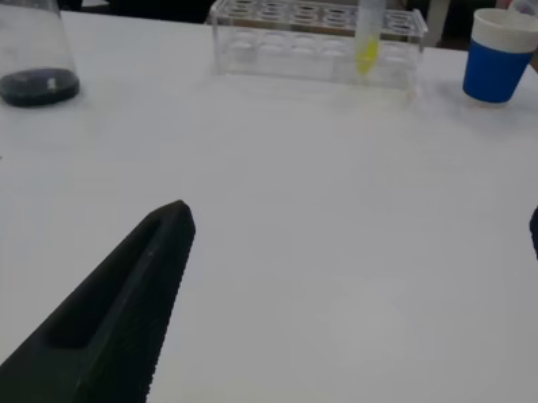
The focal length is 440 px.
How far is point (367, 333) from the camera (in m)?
0.268
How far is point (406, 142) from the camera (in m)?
0.439
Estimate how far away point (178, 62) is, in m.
0.530
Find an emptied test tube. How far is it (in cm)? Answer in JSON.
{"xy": [367, 10], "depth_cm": 47.0}
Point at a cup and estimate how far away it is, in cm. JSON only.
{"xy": [509, 31], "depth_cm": 44.5}
